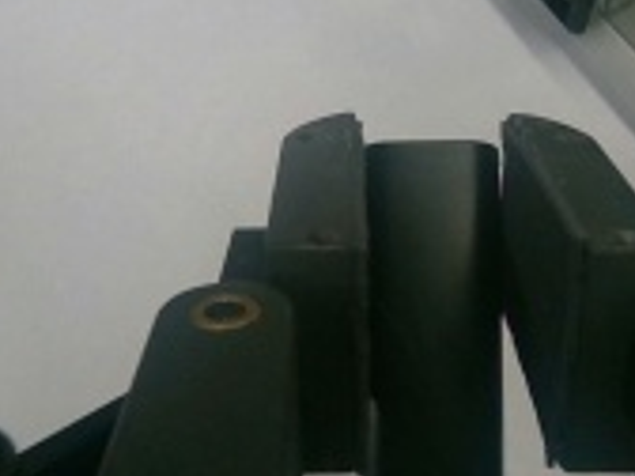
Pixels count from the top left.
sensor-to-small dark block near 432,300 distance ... 9.3 centimetres
